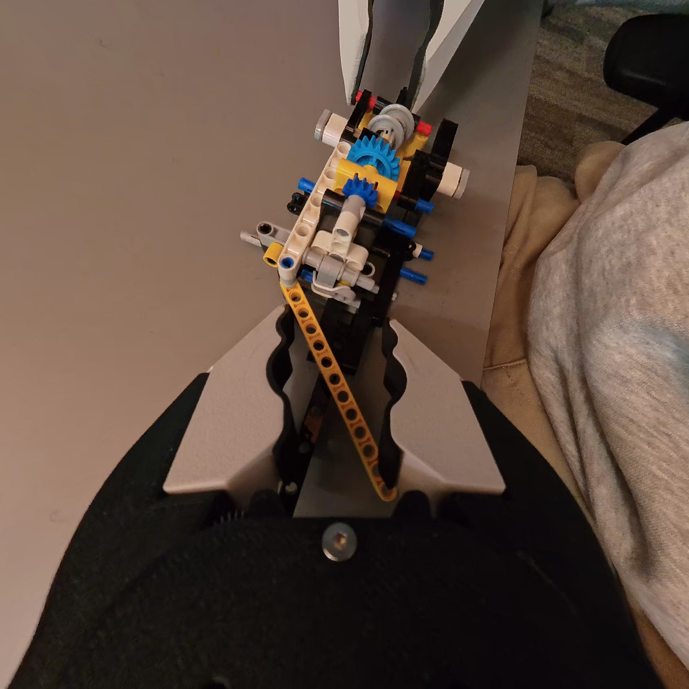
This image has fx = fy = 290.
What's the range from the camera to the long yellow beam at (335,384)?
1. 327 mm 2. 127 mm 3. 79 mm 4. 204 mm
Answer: 2
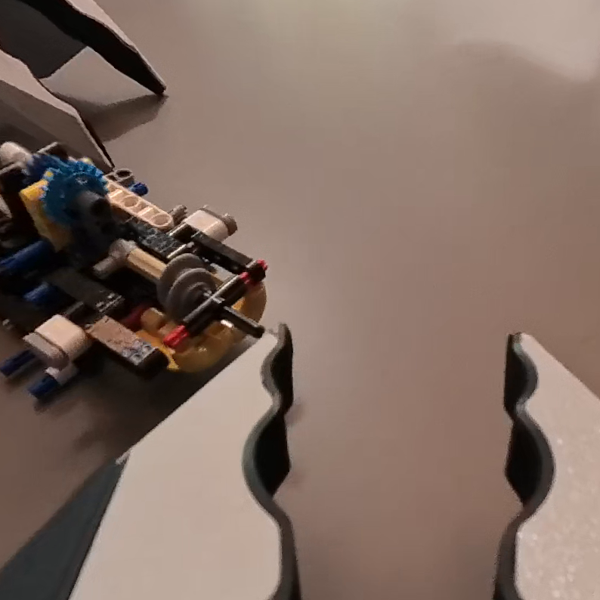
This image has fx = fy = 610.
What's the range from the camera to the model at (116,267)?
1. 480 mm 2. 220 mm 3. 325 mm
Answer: 2
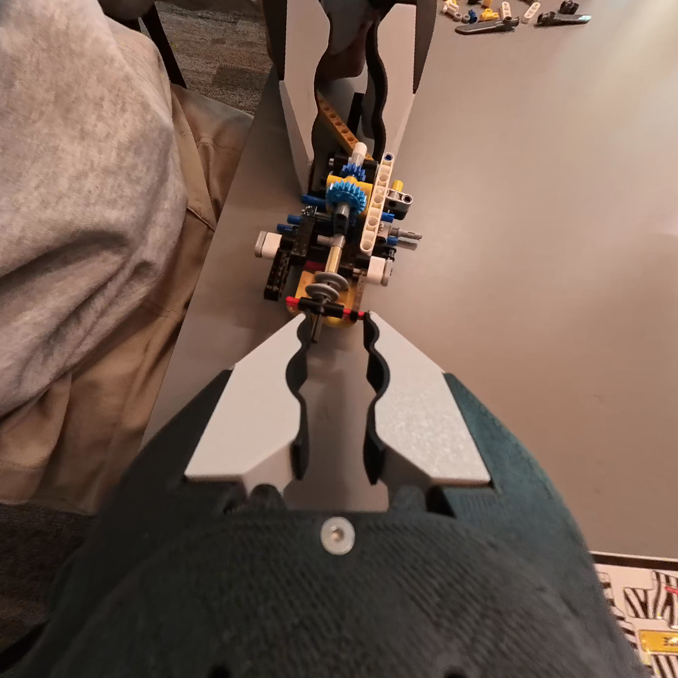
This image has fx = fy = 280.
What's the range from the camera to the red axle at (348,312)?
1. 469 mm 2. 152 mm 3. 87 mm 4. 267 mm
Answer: 2
